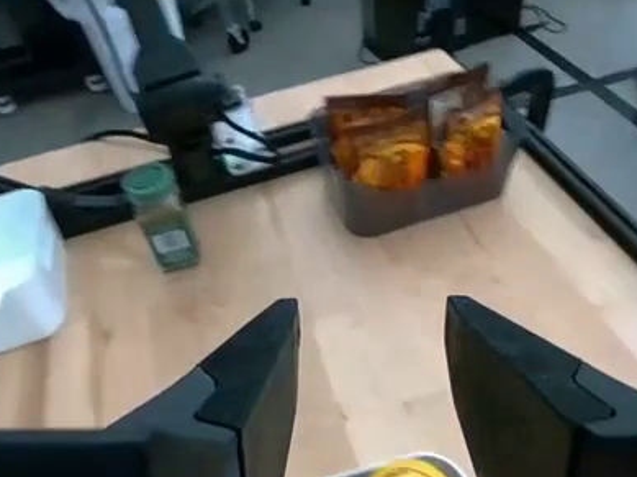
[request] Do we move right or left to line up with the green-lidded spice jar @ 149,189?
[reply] Should be left.
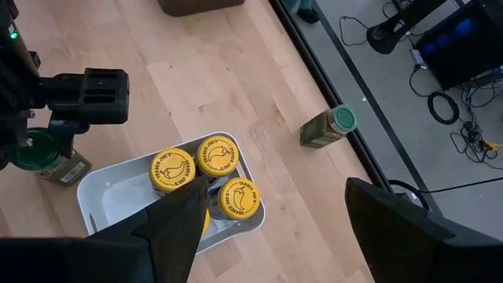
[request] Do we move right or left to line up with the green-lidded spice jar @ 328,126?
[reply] Should be right.
